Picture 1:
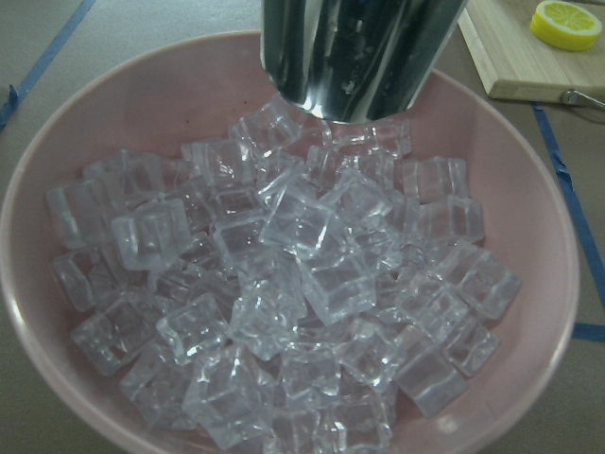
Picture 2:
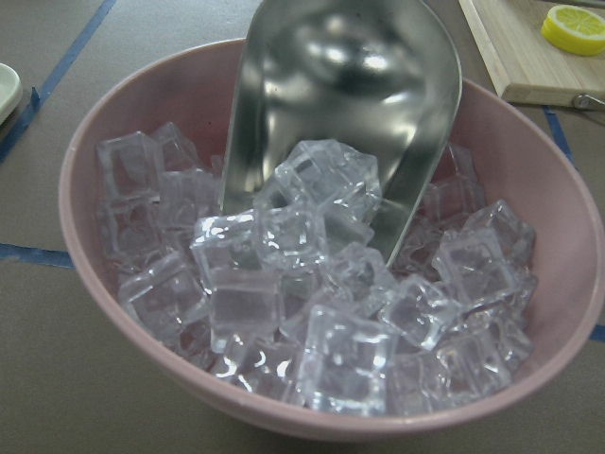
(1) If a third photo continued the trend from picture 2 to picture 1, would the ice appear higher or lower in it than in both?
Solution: Lower
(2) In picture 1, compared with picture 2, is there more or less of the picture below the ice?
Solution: Less
